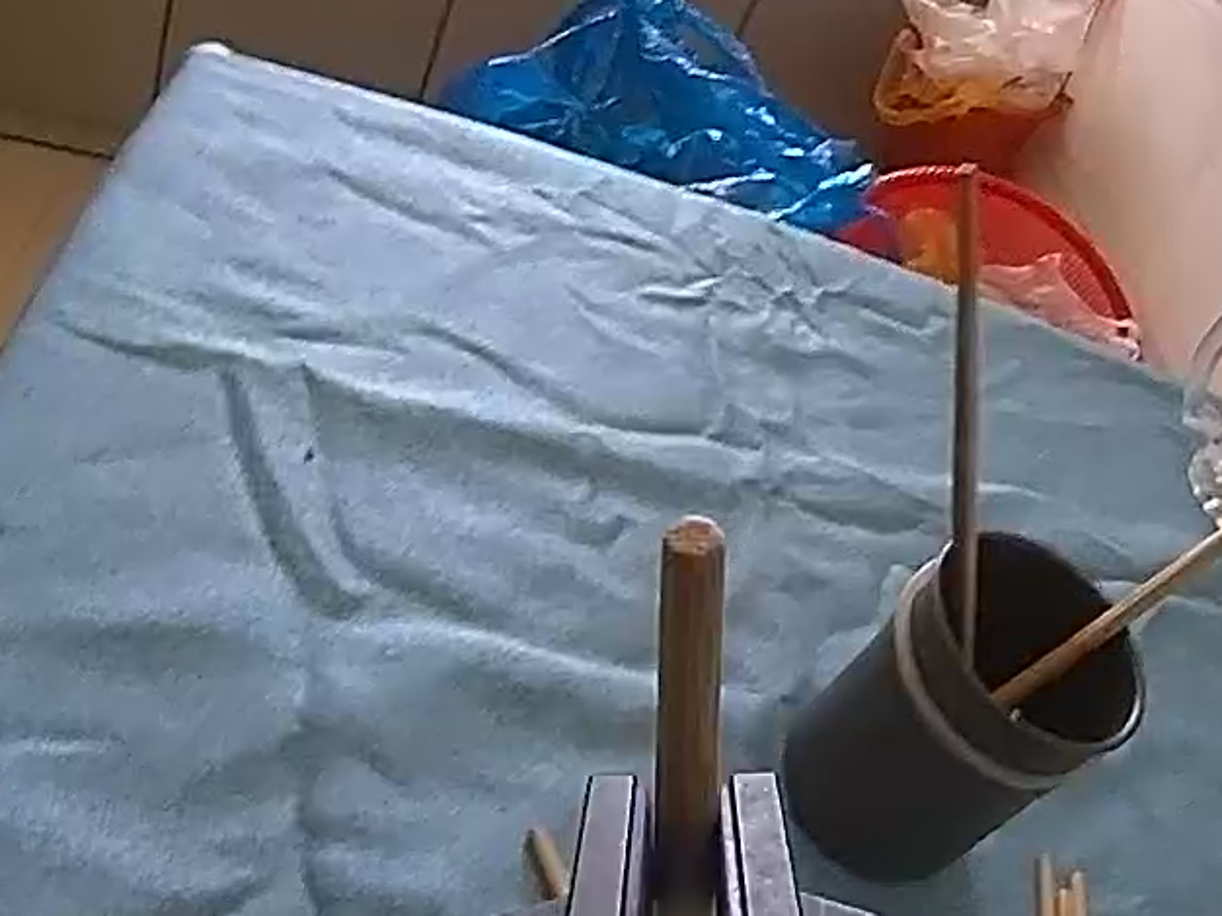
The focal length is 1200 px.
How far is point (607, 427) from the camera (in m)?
0.486
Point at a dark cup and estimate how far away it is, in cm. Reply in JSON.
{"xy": [905, 763], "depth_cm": 35.0}
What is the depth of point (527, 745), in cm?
37.1
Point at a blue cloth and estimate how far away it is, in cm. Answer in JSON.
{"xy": [266, 595], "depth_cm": 36.6}
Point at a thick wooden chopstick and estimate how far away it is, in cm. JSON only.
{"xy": [1088, 640], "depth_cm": 36.4}
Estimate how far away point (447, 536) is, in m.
0.413
